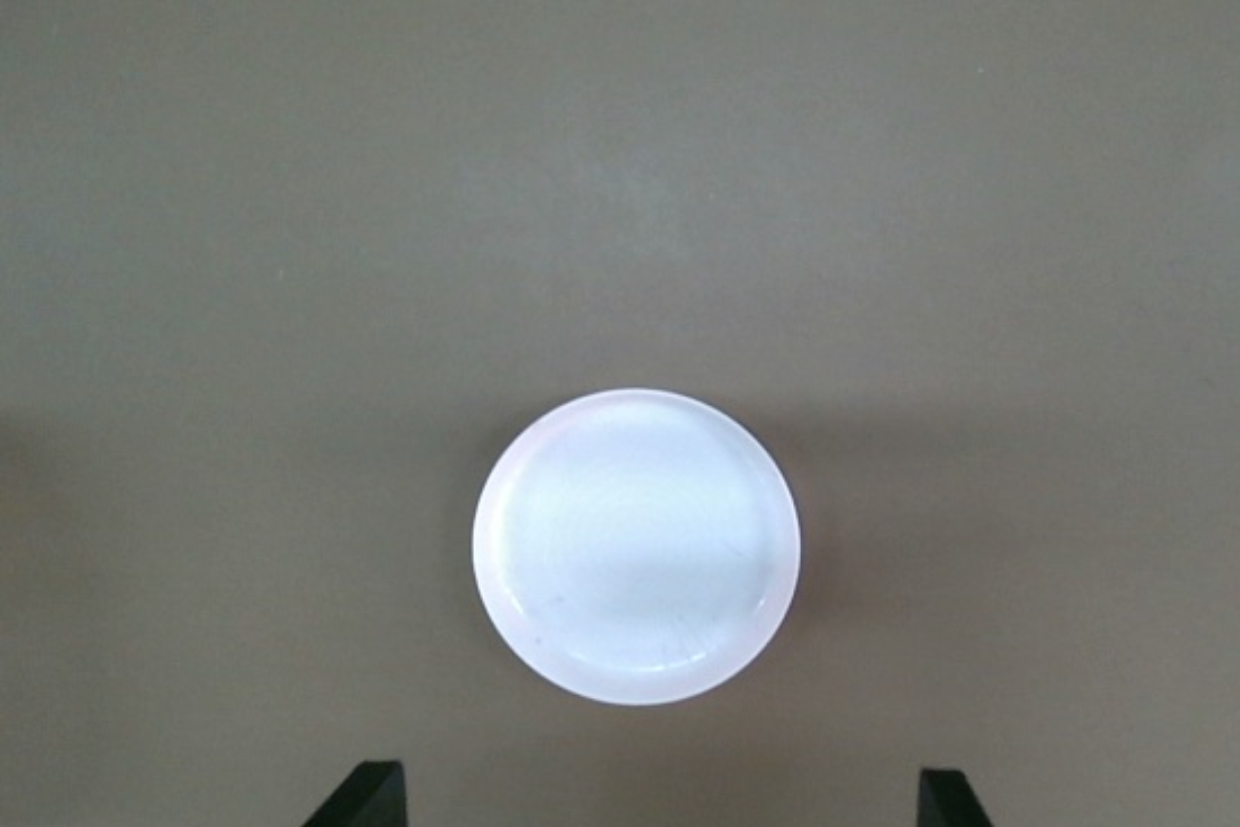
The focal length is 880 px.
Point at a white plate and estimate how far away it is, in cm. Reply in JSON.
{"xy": [639, 537], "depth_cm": 50.6}
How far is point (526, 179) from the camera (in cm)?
47.2
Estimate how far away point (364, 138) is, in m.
0.466
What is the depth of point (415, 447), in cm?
49.7
